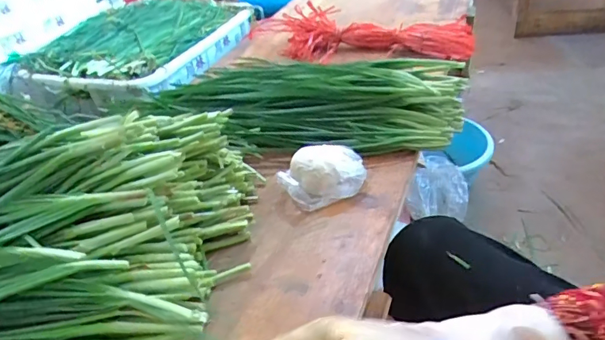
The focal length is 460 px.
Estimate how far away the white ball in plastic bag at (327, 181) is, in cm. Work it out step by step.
Endpoints: (276, 176), (367, 176)
True size ≈ 10.3 cm
Size in the image = 367 - 276 = 91 px
Depth = focal length * true size / size in the image = 460 * 10.3 / 91 = 52.1 cm
